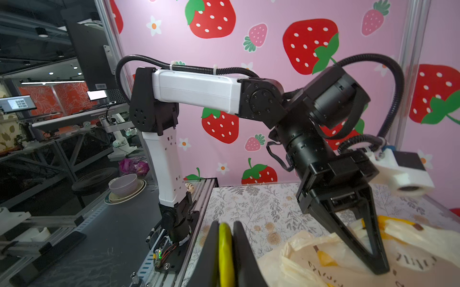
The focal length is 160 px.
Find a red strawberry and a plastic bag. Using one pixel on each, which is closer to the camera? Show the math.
Red strawberry: at (261, 173), depth ≈ 75.0 cm
Plastic bag: at (414, 261), depth ≈ 15.0 cm
Compare the depths: 15.0 < 75.0
Answer: plastic bag
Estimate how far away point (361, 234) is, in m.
0.18
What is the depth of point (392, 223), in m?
0.17
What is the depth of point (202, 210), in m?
0.60
